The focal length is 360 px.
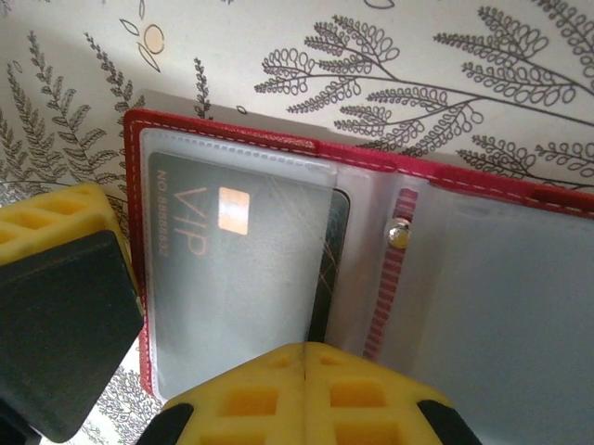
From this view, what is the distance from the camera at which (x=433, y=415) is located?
0.192ft

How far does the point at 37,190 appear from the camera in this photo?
14.3 cm

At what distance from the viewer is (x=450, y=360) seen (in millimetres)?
82

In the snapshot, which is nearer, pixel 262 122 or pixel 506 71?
pixel 506 71

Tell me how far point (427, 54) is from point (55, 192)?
104 millimetres

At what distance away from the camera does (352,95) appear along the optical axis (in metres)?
0.078

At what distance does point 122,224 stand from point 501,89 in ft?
0.382

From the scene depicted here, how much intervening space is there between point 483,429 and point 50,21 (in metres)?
0.169

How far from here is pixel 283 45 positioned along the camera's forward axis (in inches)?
3.23

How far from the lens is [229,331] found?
10.7 centimetres

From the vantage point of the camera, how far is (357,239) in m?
0.082

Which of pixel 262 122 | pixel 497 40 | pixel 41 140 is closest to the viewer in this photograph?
pixel 497 40

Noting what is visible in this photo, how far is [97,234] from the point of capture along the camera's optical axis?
0.089 m

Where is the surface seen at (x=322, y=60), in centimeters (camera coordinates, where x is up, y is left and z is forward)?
(3.5, -0.5, 7.9)

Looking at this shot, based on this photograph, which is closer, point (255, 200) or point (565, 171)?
point (565, 171)

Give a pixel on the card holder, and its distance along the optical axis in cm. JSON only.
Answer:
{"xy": [232, 137], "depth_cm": 9.0}

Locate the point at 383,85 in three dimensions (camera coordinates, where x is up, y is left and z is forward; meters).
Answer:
(0.028, -0.017, 0.075)
